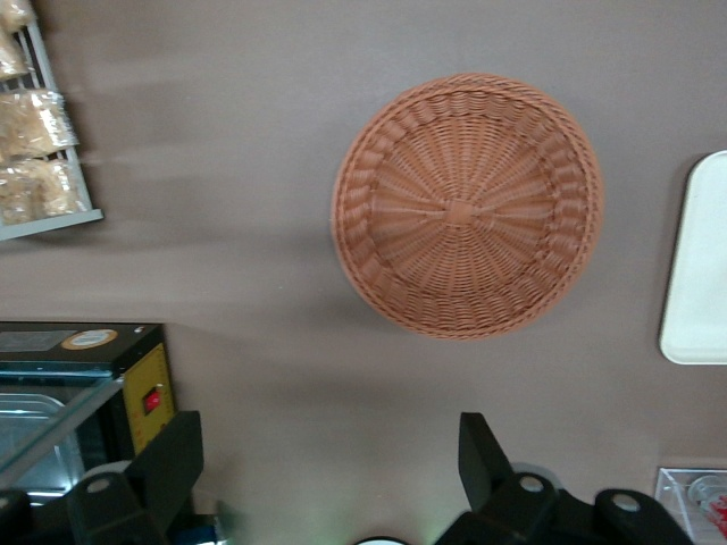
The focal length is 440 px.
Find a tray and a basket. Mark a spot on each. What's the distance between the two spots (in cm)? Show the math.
Tray: at (699, 273), depth ≈ 54.1 cm
Basket: at (465, 207), depth ≈ 52.7 cm
Difference across the image ≈ 30.4 cm
Depth difference = 54.1 - 52.7 = 1.4 cm
Distance = √(difference across the image² + depth difference²) = √(30.4² + 1.4²) = 30.4 cm
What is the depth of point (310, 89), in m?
0.514
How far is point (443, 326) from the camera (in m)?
0.539
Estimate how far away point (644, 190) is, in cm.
52.0
